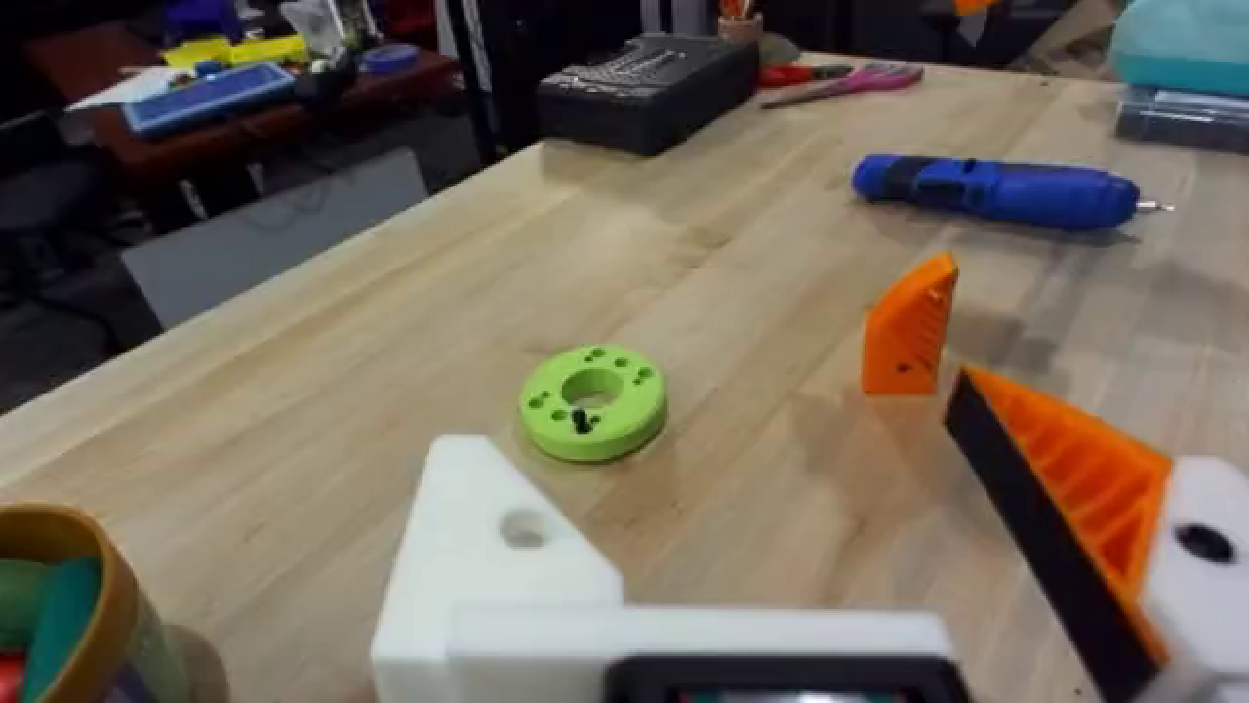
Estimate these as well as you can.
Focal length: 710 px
Does the width of the blue screwdriver located at column 1047, row 196 exceed 2 centimetres? Yes or no?
Answer:
Yes
How far away does the blue screwdriver located at column 1047, row 196 sit from the point where this was shot? A rough figure will do. Answer in a sentence.
Answer:
The z-distance from the camera to the blue screwdriver located at column 1047, row 196 is 54 centimetres.
